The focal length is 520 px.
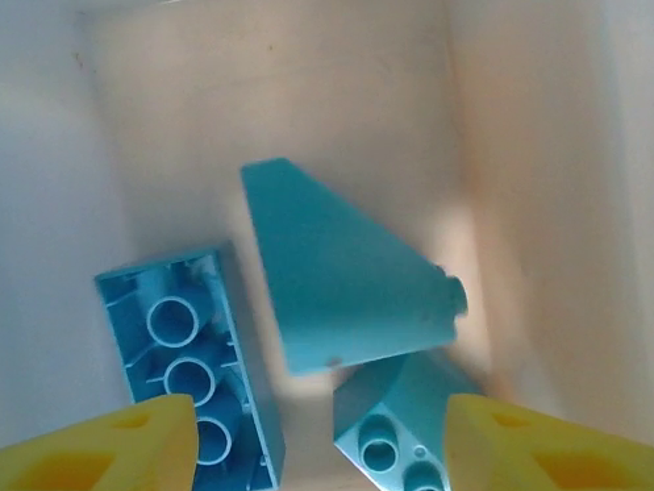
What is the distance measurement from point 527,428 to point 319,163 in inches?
3.45

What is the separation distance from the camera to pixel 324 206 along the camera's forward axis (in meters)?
0.119

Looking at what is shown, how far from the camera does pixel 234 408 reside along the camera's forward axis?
0.130 metres

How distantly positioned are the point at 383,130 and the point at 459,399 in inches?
3.06

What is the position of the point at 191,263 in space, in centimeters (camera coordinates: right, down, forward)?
(-3.4, 0.5, 12.9)

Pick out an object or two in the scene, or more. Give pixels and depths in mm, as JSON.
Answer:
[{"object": "slope", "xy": [344, 270], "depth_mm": 113}, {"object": "upturned brick", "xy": [190, 369], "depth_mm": 130}]

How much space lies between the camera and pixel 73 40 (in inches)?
5.09

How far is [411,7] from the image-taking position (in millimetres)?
134

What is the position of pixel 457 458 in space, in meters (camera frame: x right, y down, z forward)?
(0.022, 0.036, 0.088)

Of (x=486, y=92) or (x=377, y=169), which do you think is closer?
(x=486, y=92)

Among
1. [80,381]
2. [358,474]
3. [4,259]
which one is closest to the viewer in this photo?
[4,259]

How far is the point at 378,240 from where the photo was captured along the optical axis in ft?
0.379

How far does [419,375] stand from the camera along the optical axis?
0.127m

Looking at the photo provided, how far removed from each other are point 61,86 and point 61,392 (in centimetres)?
7.3

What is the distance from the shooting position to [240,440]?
133mm

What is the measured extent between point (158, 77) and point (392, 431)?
11.0 cm

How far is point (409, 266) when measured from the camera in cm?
11.4

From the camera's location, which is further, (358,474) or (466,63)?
(358,474)
